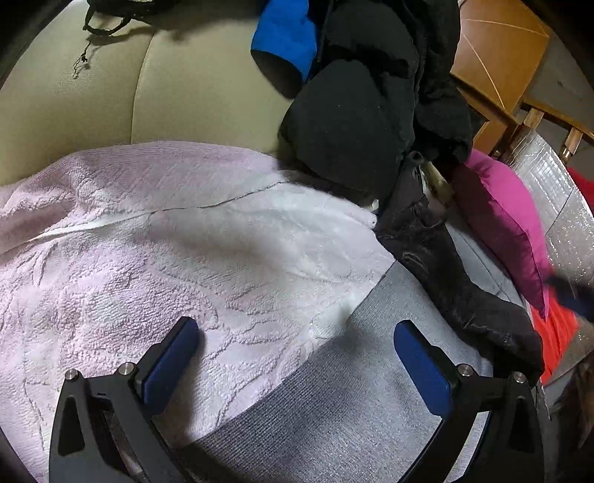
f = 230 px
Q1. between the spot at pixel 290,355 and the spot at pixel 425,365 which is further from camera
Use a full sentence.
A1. Given the spot at pixel 290,355 and the spot at pixel 425,365, the farther one from the lens is the spot at pixel 290,355.

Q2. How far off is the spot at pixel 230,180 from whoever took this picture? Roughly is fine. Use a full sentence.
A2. The distance between the lens and the spot at pixel 230,180 is 21 centimeters.

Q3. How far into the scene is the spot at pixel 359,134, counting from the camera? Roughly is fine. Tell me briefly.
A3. The spot at pixel 359,134 sits 22 centimeters from the camera.

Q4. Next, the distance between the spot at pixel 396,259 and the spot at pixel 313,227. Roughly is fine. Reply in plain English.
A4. Straight-line distance, the spot at pixel 396,259 to the spot at pixel 313,227: 12 centimeters.

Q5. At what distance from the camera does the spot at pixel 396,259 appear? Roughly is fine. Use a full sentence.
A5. The picture puts the spot at pixel 396,259 at a depth of 25 centimeters.

